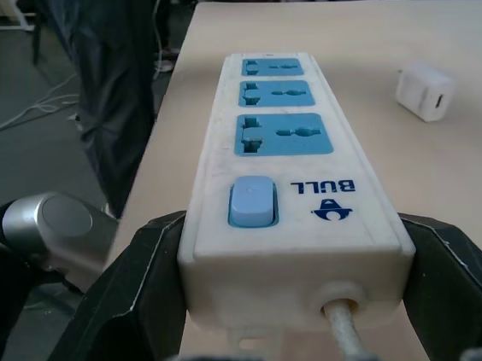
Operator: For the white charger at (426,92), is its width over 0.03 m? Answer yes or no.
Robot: Yes.
